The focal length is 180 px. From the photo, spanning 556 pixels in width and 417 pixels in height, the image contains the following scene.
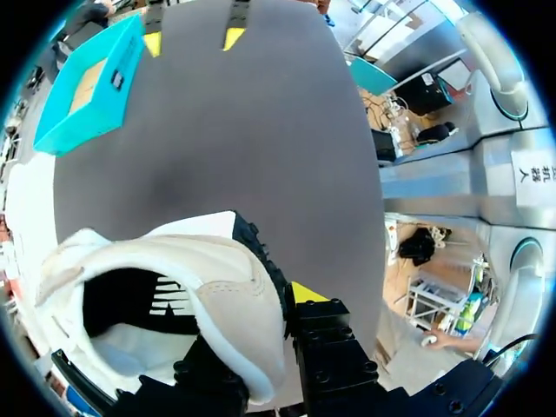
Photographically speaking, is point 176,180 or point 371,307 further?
point 371,307

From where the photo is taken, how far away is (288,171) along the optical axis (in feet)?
1.249

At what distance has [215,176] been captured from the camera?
1.137 ft

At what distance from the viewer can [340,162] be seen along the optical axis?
40.9 centimetres

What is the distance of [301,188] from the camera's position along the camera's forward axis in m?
0.388

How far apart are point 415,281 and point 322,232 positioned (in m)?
1.950

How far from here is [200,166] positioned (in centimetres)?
33.9

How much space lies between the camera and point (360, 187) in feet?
1.389

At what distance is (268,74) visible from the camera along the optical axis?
365 millimetres

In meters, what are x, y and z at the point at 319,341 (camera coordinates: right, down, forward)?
(0.018, 0.054, 0.062)

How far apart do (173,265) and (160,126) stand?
1.283ft

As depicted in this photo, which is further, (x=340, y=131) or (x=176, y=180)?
(x=340, y=131)

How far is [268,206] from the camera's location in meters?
0.372

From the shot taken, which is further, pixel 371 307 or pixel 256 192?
pixel 371 307

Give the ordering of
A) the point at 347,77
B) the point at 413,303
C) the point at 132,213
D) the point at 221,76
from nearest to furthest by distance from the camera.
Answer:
the point at 132,213, the point at 221,76, the point at 347,77, the point at 413,303

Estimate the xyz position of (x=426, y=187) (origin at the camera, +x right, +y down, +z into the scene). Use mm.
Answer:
(551, -94, 501)

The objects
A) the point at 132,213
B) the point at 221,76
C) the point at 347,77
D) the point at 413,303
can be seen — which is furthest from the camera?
the point at 413,303

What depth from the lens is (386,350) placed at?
0.572m

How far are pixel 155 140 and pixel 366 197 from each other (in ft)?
1.693

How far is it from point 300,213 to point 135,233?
1.187 feet

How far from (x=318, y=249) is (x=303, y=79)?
432 millimetres

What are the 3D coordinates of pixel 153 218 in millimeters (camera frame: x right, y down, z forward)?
(-253, 12, 318)

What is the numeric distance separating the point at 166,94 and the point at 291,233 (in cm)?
44.3
